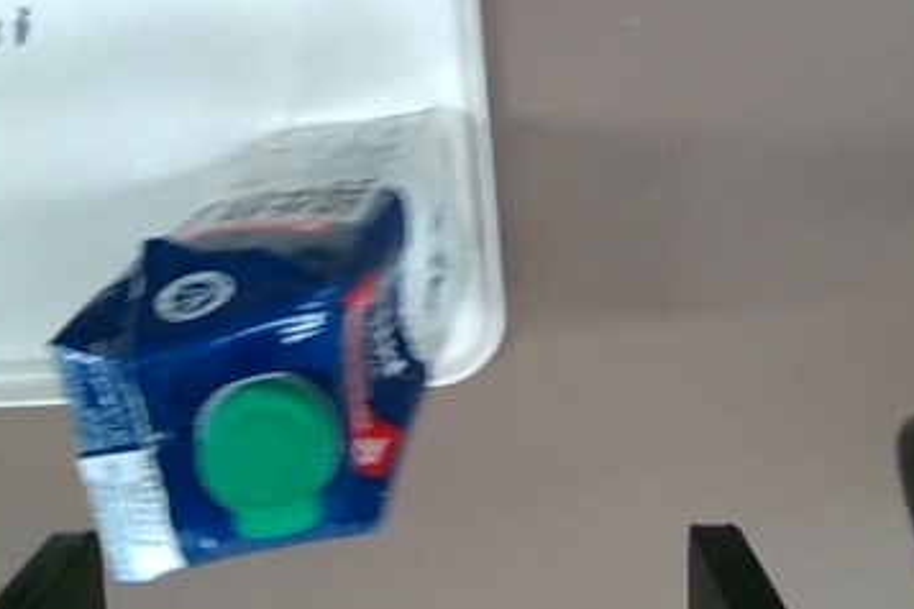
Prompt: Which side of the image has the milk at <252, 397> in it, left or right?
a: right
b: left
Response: b

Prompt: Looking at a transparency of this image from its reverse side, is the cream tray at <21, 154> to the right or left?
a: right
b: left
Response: a

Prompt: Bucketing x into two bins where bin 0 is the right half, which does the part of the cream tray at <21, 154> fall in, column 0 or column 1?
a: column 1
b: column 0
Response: a

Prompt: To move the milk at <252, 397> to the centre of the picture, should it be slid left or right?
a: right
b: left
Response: a

